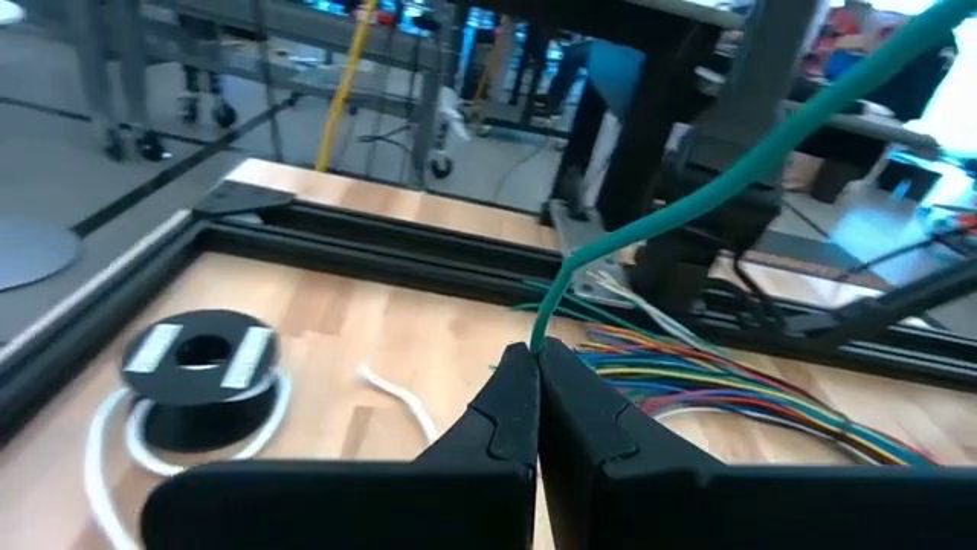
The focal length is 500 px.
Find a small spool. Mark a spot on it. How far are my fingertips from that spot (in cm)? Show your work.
Where the fingertips would meet: pixel (538, 366), depth ~ 11.0 cm
Small spool: pixel (202, 359), depth ~ 24.7 cm
Forward = object depth - fingertip depth = 24.7 - 11.0 = 13.7 cm
Right of the fingertips ~ -15.6 cm
Down from the fingertips ~ 2.1 cm
Distance = sqrt(forward**2 + right**2 + down**2) = sqrt(13.7**2 + (-15.6)**2 + 2.1**2) = 20.9 cm
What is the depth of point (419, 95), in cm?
186.2
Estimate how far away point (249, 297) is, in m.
0.331
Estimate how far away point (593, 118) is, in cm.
118.6
